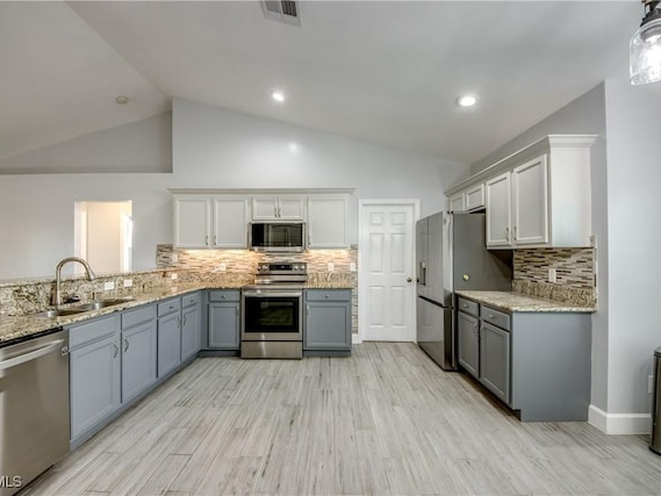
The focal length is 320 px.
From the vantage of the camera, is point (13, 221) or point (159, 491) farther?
point (13, 221)

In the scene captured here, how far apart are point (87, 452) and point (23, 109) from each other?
14.9 feet

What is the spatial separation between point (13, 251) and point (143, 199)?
7.06 ft

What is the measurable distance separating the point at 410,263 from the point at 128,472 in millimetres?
3951

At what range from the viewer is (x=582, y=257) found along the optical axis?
2.71m

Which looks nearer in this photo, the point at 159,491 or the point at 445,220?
the point at 159,491

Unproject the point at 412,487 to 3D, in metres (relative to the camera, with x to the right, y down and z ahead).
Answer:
(0.46, 1.36, 1.85)

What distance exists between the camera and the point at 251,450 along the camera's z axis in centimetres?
214

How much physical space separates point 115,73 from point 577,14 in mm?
4799

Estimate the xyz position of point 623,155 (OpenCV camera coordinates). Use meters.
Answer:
(2.16, -0.69, 2.50)

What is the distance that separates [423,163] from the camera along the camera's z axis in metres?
4.82

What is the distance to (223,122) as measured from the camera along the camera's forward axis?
15.5 feet

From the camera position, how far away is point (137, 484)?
178cm

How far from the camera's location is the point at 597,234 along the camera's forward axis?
257 cm

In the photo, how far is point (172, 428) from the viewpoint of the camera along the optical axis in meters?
2.38

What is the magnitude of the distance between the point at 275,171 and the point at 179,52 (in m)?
1.87

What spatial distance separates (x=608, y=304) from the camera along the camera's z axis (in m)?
2.48

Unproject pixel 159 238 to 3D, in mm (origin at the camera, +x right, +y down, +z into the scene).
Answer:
(-2609, -144, 4721)

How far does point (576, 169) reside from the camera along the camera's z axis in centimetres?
264

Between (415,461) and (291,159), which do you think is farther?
(291,159)

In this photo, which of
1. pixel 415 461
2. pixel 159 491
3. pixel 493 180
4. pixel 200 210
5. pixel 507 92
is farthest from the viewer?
pixel 200 210

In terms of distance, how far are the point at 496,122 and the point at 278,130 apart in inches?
113

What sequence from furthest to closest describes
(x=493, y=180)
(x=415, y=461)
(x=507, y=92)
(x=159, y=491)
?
(x=493, y=180) > (x=507, y=92) > (x=415, y=461) > (x=159, y=491)
